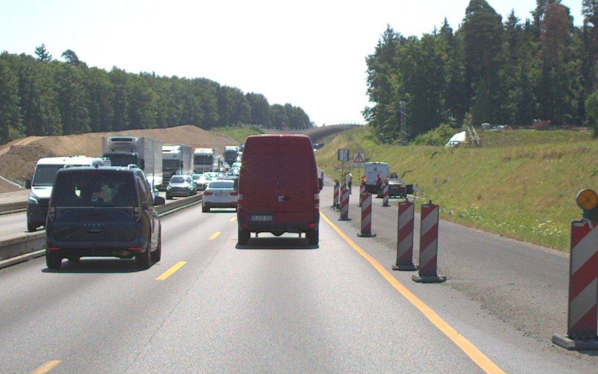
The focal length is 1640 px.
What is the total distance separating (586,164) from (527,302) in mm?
48967

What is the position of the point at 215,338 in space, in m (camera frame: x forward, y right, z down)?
(16.16, -0.82, 1.49)

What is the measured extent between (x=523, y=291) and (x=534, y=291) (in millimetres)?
157

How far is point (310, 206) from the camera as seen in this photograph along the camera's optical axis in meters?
37.8

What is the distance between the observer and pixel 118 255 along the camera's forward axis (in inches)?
1090

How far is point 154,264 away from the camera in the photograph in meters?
27.9

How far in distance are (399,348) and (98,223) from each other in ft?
42.2

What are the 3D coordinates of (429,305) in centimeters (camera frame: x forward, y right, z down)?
(2048, 163, 147)

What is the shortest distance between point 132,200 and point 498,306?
8962mm

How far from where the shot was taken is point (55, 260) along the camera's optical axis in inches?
1098

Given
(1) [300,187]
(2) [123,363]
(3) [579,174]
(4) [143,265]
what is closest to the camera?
(2) [123,363]

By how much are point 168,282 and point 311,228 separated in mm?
12890

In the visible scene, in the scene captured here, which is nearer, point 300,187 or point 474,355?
point 474,355

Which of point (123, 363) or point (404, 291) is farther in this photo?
point (404, 291)

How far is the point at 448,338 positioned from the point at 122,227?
39.2ft

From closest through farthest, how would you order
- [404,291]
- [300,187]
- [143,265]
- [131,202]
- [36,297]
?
[36,297], [404,291], [131,202], [143,265], [300,187]

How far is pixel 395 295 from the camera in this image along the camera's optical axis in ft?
73.4

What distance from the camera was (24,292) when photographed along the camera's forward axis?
22.5m

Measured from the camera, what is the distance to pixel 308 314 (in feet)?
63.4

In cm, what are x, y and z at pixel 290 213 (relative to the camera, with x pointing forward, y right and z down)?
(3771, -19, 61)

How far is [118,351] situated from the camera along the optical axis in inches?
585

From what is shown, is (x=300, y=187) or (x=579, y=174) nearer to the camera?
(x=300, y=187)

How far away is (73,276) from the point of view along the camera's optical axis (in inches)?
1040
